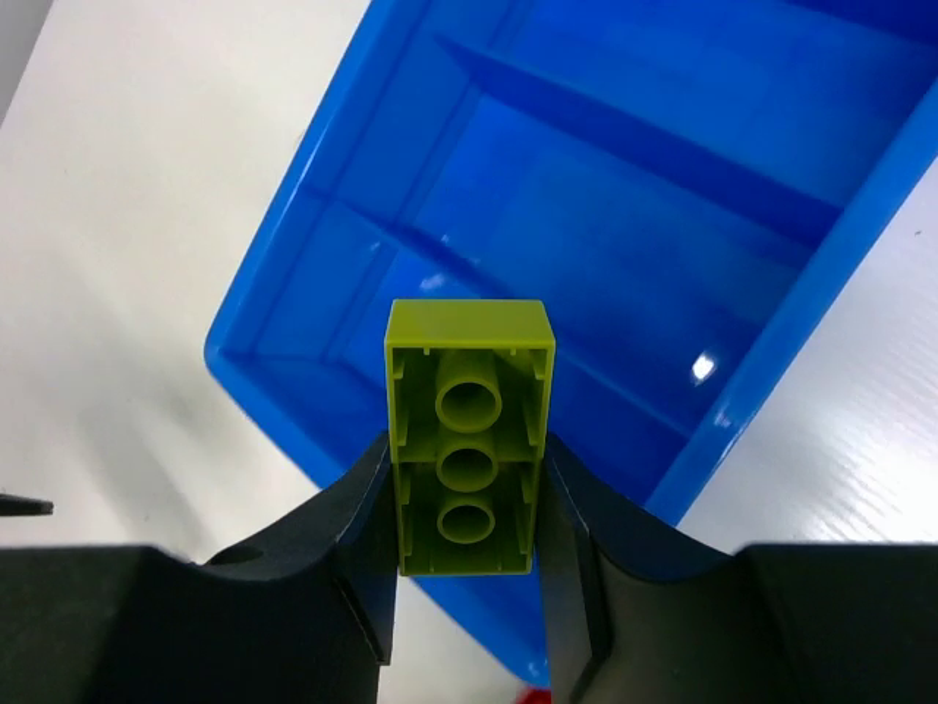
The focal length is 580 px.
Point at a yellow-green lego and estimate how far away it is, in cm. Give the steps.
Position in the image: (471, 363)
Edges: (390, 437), (544, 437)
Size in the image = 544 - 390 = 154 px
Physical size ≈ 3.1 cm
Depth = focal length × physical size / size in the image = 580 × 3.1 / 154 = 11.7 cm
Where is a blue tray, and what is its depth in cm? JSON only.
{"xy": [679, 172], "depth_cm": 23.4}
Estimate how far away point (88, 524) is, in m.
0.423
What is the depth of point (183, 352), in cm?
38.8
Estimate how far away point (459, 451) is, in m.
0.127
